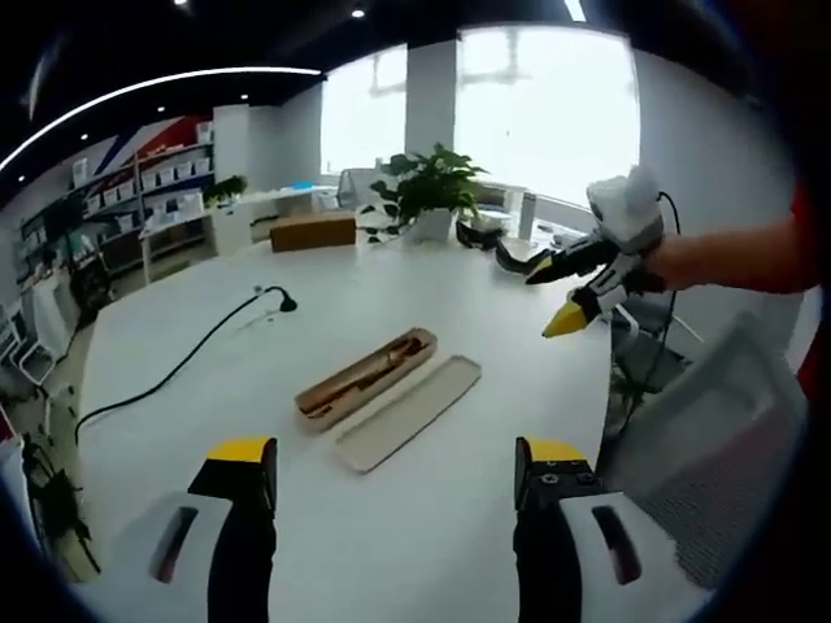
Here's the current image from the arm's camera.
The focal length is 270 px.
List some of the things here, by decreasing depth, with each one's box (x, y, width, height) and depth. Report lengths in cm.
1. white desk: [236, 186, 102, 37]; 430.4 cm
2. white storage bin: [195, 157, 15, 18]; 356.5 cm
3. white storage bin: [196, 122, 17, 22]; 328.3 cm
4. green potted plant: [203, 175, 45, 33]; 259.1 cm
5. green potted plant: [370, 143, 114, 100]; 90.2 cm
6. cardboard box: [270, 213, 86, 40]; 85.0 cm
7. beige case lid: [335, 356, 147, 116]; 31.3 cm

